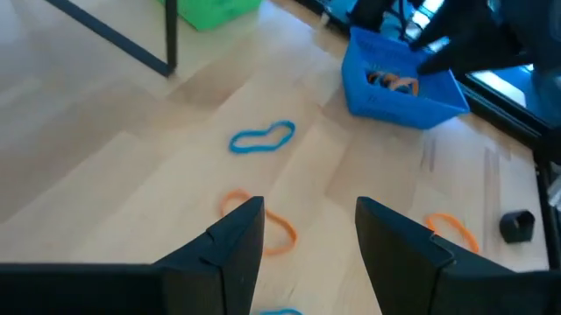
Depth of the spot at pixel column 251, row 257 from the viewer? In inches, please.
3.2

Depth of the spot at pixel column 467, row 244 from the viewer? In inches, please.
12.3

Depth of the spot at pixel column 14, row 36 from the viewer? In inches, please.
10.5

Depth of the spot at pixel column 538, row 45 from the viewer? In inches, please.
8.1

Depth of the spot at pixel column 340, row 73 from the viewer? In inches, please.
16.0

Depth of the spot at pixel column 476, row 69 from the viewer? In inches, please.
10.5

